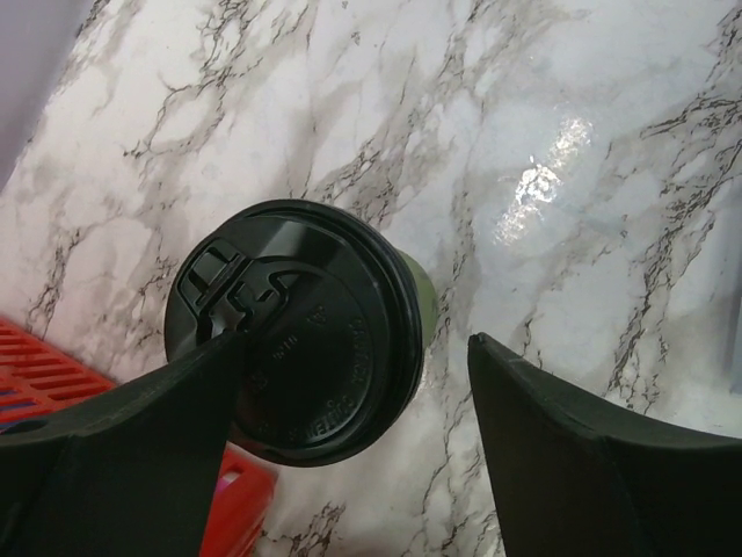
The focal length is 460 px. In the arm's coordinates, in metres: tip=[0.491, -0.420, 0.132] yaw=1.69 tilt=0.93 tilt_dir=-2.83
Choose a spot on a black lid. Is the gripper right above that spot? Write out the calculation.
Black lid: at (299, 275)
Spot straight below the gripper: (354, 341)
Gap right in the picture ≈ -0.013 m
Gap up in the picture ≈ 0.021 m
Picture right, in the arm's axes = (cos(yaw), sin(yaw)) = (cos(1.69), sin(1.69)) = (-0.119, 0.993)
Picture up, in the arm's axes = (-sin(yaw), cos(yaw)) = (-0.993, -0.119)
Move = gap right × picture right + gap up × picture up = -0.013 × (-0.119, 0.993) + 0.021 × (-0.993, -0.119) = (-0.019, -0.015) m
Goal = tip + move = (0.491, -0.420) + (-0.019, -0.015) = (0.472, -0.435) m
Length of the move = √((-0.019)² + (-0.015)²) = 0.024 m
Lined up (within 0.02 m)? 0.024 ≥ 0.02, so no
